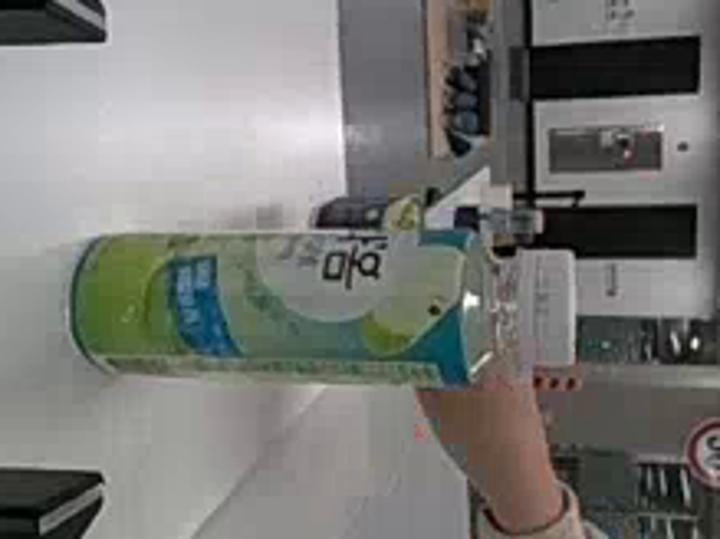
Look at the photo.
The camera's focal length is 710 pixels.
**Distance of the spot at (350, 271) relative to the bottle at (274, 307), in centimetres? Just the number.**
3.0

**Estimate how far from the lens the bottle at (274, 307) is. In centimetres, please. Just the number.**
25.8

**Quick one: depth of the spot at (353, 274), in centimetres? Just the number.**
25.1

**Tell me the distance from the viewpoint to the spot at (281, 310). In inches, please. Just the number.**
10.1

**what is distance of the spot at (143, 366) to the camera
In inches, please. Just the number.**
11.6

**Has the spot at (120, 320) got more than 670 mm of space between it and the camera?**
No

